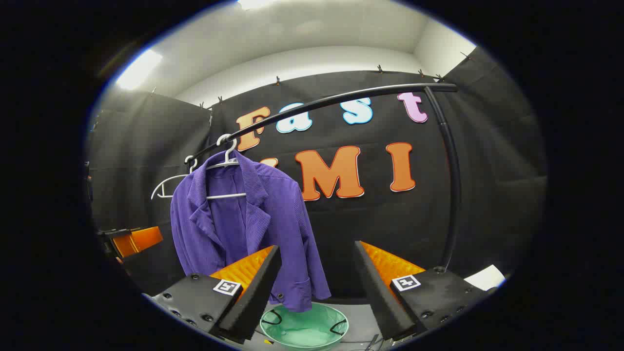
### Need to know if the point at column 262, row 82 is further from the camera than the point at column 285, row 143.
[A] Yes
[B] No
[A]

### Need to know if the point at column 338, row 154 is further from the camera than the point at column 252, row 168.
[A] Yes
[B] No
[A]

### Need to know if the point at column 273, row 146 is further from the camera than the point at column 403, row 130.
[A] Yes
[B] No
[A]

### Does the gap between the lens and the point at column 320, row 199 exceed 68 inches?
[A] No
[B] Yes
[A]

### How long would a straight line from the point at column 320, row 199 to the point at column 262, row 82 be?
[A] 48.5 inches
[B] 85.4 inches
[A]

